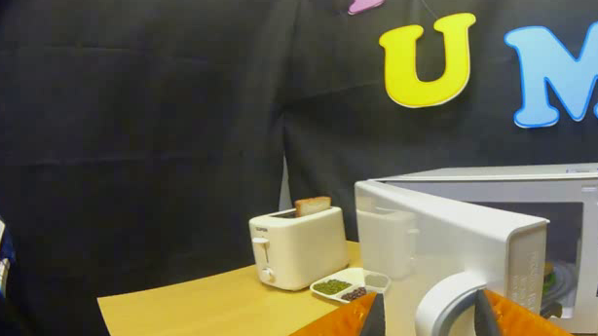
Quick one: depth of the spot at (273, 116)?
127.9 centimeters
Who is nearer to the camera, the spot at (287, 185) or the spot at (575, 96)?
The spot at (575, 96)
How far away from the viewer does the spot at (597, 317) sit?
18.8 centimeters
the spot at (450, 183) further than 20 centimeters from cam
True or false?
True
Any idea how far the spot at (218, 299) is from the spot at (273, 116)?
86.8 centimeters
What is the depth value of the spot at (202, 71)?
110.3 centimeters
